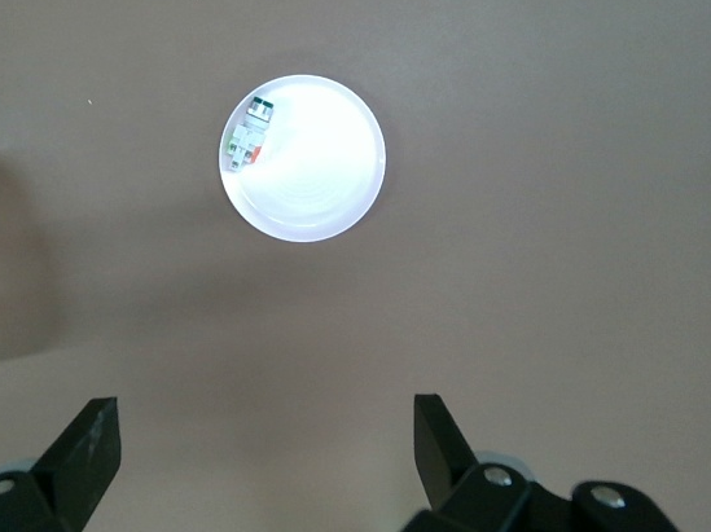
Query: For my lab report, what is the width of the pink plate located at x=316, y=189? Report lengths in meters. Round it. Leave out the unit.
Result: 0.18
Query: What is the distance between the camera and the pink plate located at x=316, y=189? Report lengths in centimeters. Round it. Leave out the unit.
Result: 57
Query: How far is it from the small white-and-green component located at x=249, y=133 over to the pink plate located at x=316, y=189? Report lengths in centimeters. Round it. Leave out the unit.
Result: 10
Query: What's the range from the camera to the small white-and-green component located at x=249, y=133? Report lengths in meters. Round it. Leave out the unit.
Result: 0.53
